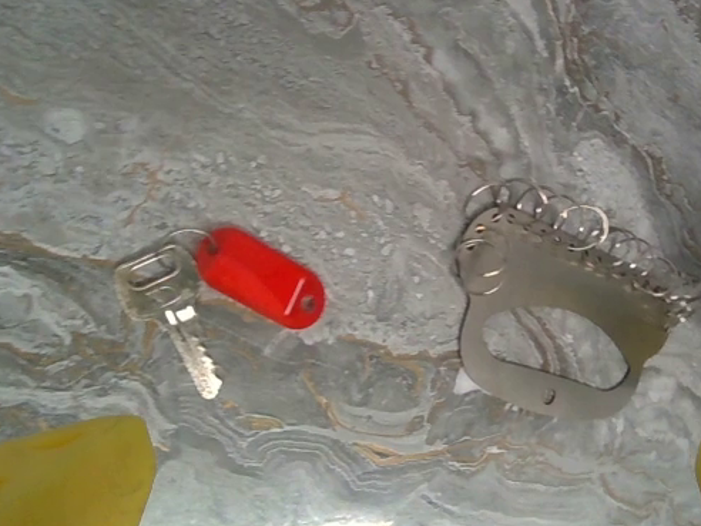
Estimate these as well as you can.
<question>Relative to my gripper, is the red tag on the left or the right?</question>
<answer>Left</answer>
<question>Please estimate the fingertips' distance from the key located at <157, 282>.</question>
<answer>12.1 centimetres</answer>
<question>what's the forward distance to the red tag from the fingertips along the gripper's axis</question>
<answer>9.4 centimetres</answer>
